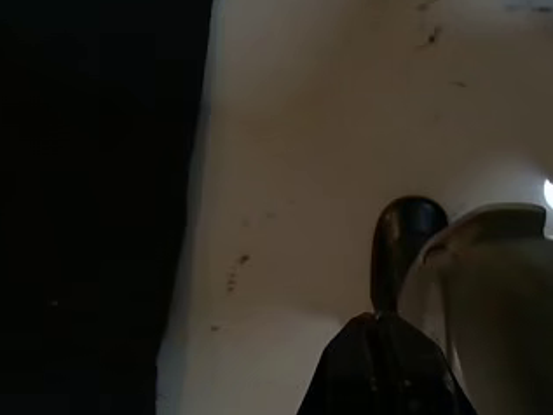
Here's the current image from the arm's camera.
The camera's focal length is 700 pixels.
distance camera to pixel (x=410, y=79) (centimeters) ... 56.7
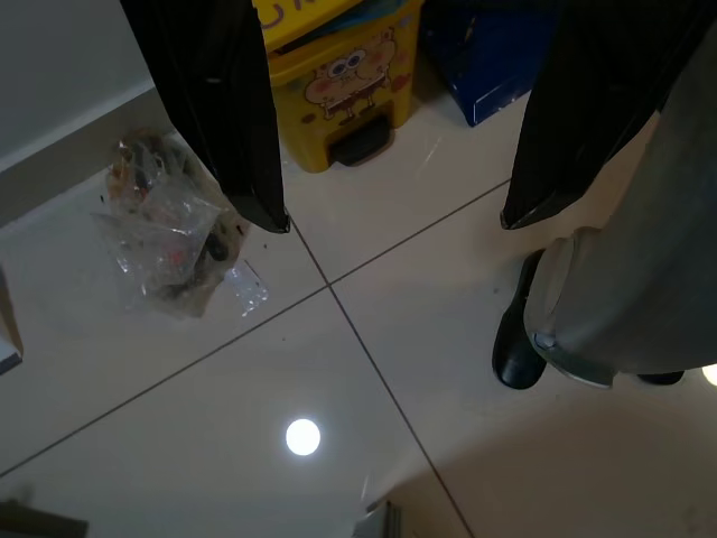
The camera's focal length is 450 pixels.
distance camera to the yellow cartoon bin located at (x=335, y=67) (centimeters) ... 46.4
